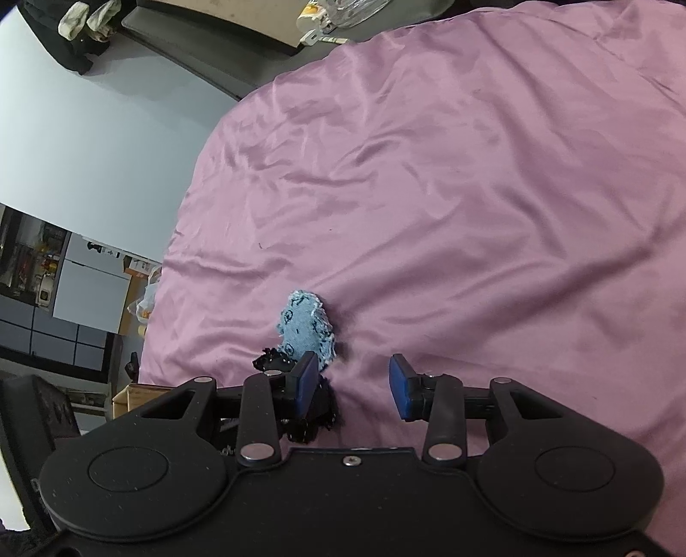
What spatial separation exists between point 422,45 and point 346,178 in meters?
0.144

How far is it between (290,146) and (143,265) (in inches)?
71.16

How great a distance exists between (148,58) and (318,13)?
1178mm

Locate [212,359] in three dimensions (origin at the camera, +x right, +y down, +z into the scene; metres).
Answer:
(-0.148, 0.082, 0.311)

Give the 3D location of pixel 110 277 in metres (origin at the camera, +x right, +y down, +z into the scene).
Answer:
(-1.955, -0.045, 2.054)

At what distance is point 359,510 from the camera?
0.140ft

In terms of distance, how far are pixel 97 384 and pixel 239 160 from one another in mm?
3297

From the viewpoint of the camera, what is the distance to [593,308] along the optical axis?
0.122 metres

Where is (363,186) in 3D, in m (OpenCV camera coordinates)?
(0.009, -0.074, 0.239)

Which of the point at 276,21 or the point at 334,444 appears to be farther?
the point at 276,21

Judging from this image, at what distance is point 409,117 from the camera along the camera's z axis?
0.218 m

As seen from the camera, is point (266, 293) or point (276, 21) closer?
point (266, 293)

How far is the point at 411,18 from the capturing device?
0.310 meters

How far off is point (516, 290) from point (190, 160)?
1.573 metres

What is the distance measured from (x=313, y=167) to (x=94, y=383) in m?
3.443

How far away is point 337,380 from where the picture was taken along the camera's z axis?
201 mm

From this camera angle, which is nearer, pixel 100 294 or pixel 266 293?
pixel 266 293

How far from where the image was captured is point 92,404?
7.189ft

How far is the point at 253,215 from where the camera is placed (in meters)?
0.338

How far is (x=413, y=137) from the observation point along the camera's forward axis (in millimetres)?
213

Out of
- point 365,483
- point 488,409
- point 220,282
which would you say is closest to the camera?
point 365,483

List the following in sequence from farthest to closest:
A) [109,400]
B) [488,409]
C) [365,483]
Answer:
1. [109,400]
2. [488,409]
3. [365,483]

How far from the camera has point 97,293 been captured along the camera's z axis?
197.9 cm
